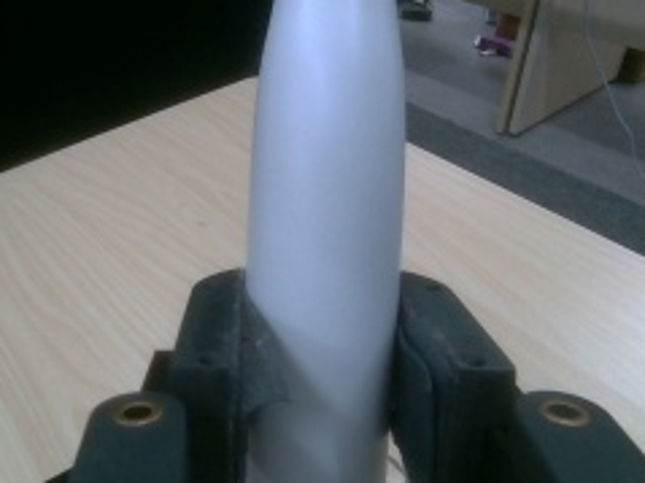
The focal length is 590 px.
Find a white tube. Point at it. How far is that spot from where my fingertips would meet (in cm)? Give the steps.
Where the fingertips would meet: at (307, 312), depth ≈ 11.2 cm
White tube: at (327, 179), depth ≈ 8.3 cm
Forward = object depth - fingertip depth = 8.3 - 11.2 = -2.9 cm
Right of the fingertips ≈ 0.1 cm
Down from the fingertips ≈ -2.0 cm
Straight-line distance = √(forward² + right² + down²) = √((-2.9)² + 0.1² + (-2.0)²) = 3.5 cm
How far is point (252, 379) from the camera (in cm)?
8.4
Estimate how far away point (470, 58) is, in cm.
198.8
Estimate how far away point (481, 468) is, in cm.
7.5
